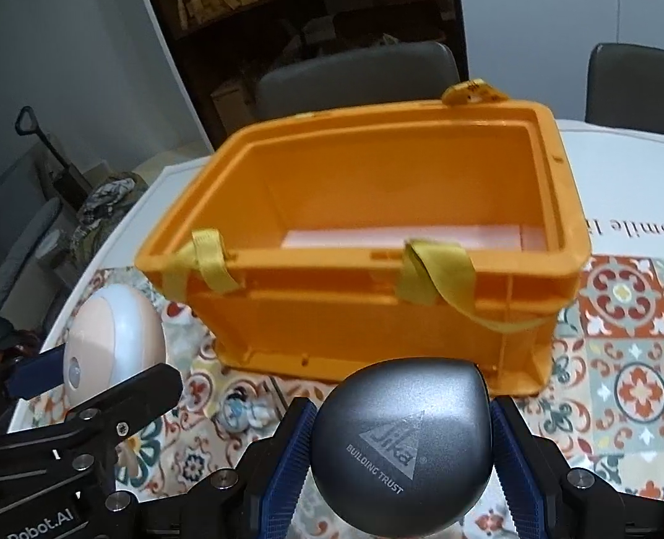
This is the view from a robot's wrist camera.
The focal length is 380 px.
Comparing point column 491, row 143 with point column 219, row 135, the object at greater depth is point column 219, row 135.
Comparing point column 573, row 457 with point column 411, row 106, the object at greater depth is point column 411, row 106.
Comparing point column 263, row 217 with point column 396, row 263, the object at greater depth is point column 263, row 217.
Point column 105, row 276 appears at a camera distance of 56.3 cm.
